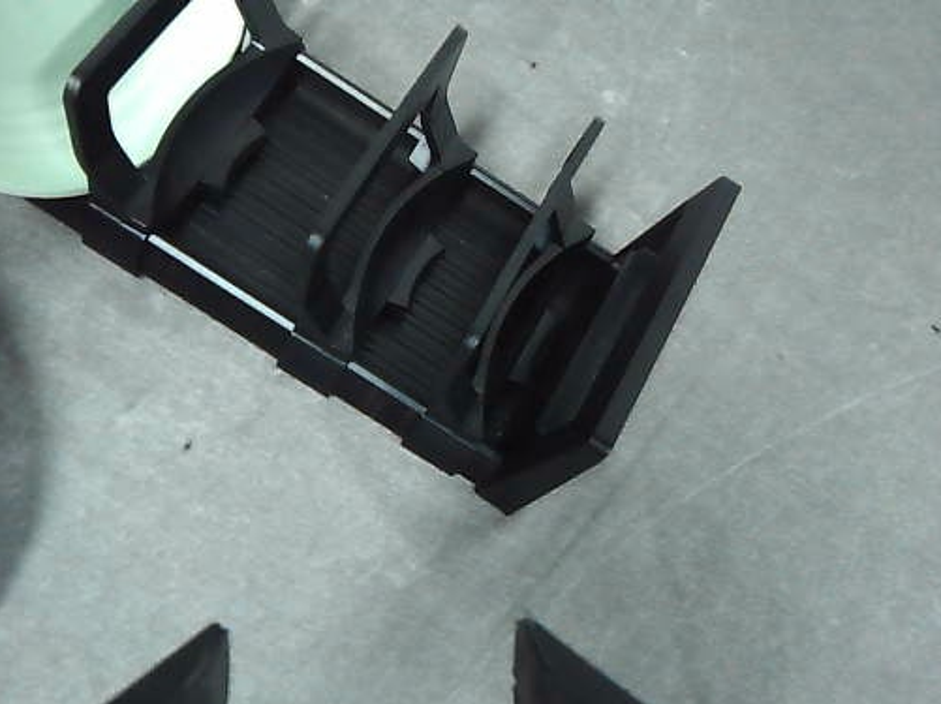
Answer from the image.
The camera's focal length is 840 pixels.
To center on the black rack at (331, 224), the arm must translate left.
The approach-axis offset between the TCP and the black rack is 15.7 centimeters.
